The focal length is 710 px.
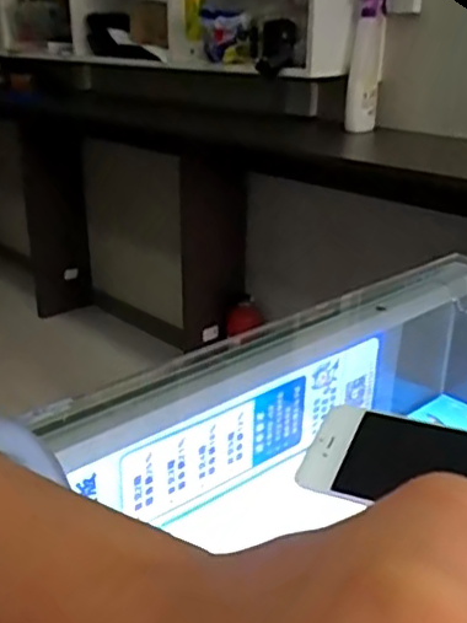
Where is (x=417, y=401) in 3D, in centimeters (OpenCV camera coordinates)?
(15.4, 7.6, 60.2)

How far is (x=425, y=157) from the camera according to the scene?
5.443 feet

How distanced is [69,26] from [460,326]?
2.319m

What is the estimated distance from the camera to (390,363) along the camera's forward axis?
56.0 cm

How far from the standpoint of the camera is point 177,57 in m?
2.063

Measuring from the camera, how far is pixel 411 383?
588 millimetres

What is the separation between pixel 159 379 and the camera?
0.391 metres

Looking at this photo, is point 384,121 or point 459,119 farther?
point 384,121

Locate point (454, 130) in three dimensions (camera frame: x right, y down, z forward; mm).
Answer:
(452, -369, 1507)

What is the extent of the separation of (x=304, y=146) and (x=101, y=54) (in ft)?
3.092

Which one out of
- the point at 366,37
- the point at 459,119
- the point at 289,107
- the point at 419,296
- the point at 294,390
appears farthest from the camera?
the point at 289,107

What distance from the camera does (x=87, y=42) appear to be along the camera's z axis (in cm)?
251.3

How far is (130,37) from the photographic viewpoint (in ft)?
7.559

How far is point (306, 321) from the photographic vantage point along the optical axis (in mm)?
471

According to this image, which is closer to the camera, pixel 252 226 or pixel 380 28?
pixel 380 28

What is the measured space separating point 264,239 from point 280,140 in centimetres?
27.4

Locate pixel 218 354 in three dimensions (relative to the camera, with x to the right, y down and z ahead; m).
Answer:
(-0.009, 0.026, 0.418)

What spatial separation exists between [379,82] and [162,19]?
0.716 metres

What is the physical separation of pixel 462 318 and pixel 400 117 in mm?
1234

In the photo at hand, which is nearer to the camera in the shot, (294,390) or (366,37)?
(294,390)

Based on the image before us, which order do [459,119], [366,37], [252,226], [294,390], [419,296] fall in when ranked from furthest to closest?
[252,226]
[366,37]
[459,119]
[419,296]
[294,390]

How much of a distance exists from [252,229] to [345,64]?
589 millimetres

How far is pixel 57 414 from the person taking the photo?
0.350m
